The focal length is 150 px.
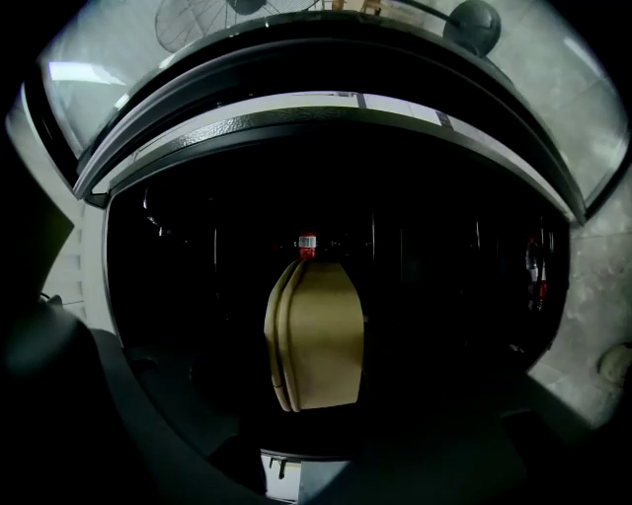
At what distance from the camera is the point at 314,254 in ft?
0.954

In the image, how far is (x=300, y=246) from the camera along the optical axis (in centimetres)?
28.9

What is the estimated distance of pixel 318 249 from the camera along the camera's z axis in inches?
11.86

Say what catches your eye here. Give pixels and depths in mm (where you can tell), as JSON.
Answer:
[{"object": "mini fridge", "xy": [325, 108]}, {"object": "red label", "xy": [308, 241], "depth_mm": 289}]
